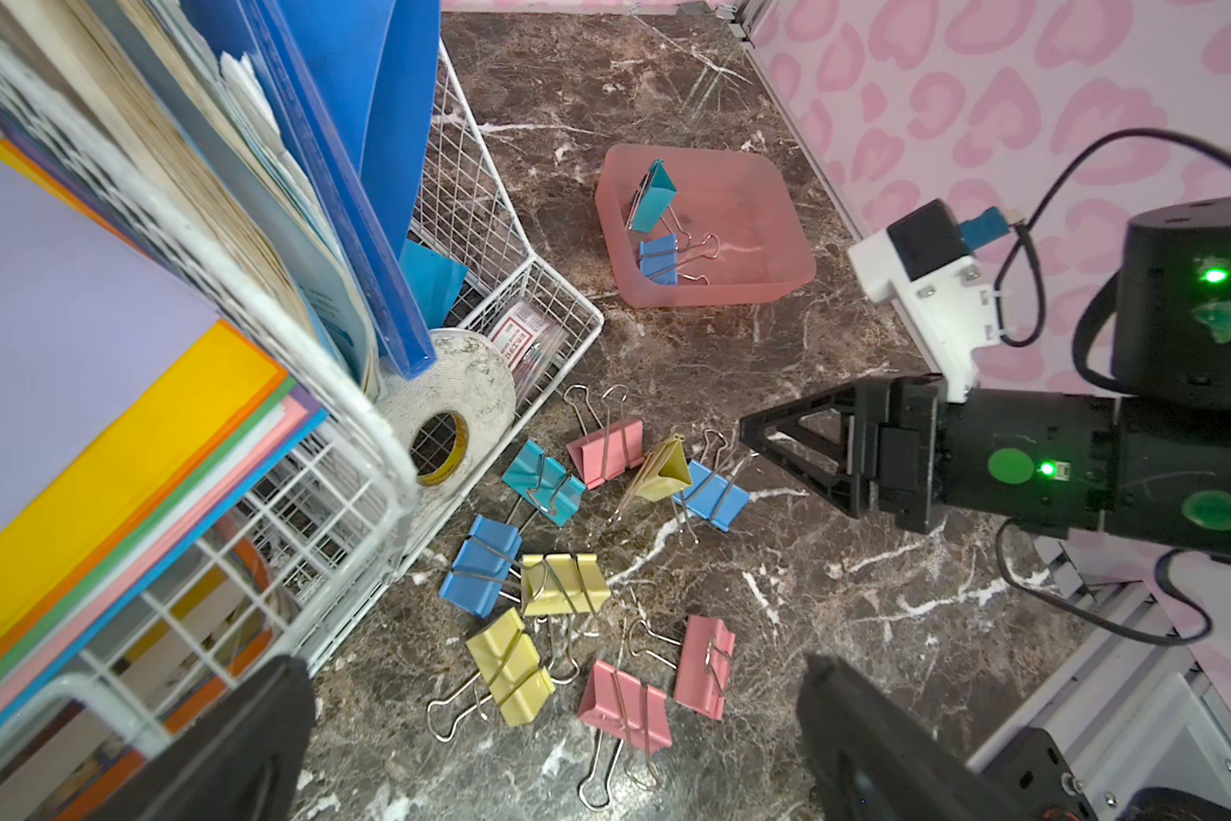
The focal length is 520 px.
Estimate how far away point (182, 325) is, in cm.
12.1
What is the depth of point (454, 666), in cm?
30.2
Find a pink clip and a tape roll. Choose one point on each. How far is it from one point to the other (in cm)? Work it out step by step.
Pink clip: pixel (626, 713), depth ~ 30.3 cm
Tape roll: pixel (477, 398), depth ~ 29.3 cm
Gap in the image plane ~ 19.3 cm
Depth gap = 30.3 - 29.3 = 1.0 cm
Distance = sqrt(gap in the image plane**2 + depth gap**2) = sqrt(19.3**2 + 1.0**2) = 19.3 cm
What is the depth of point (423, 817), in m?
0.273
